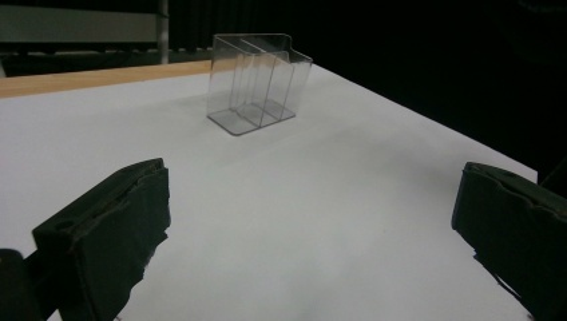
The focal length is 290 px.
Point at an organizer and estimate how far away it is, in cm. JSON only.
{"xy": [258, 70], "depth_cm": 31.8}
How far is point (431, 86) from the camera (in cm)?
87.1
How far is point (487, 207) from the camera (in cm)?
7.5
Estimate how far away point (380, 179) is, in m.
0.351
